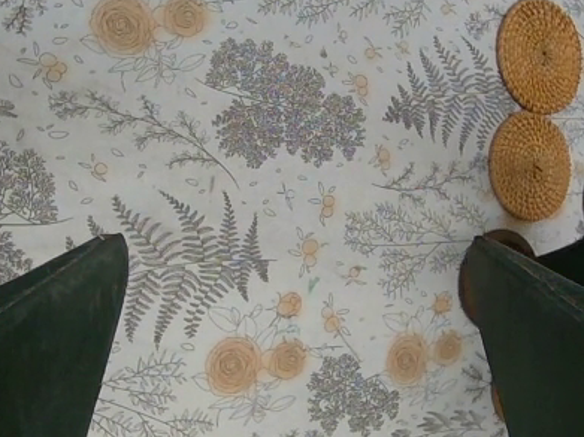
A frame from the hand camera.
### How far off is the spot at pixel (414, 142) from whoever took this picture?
Roughly 46.8 cm

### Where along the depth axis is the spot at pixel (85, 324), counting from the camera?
Roughly 12.4 cm

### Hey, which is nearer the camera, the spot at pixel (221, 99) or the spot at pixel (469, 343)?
The spot at pixel (221, 99)

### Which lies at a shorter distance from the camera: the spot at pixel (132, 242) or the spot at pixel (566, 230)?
The spot at pixel (132, 242)

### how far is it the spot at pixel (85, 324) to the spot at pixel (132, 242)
Roughly 25.8 cm

